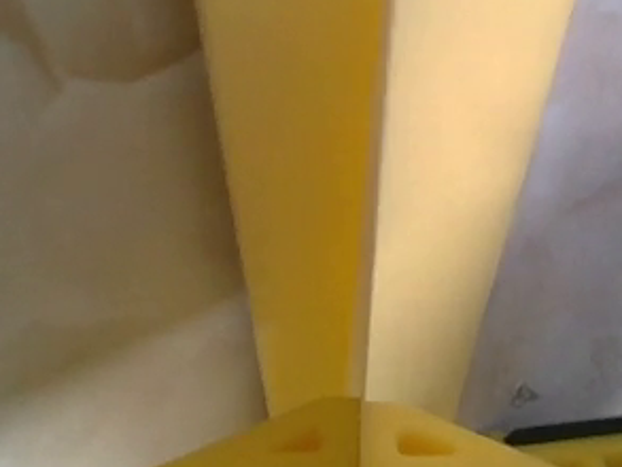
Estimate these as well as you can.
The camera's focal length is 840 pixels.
What's the distance to the spot at pixel [262, 260] from the camera position? Use metres.
=> around 0.11m
Distance of the spot at pixel [393, 194] from the lens? Use metres.
=> around 0.11m
How far from the spot at pixel [274, 43] is the spot at pixel [226, 175]? Use metres.
=> around 0.02m
How far does the spot at pixel [487, 164] lie from the point of view of this shot? Use metres.
=> around 0.13m
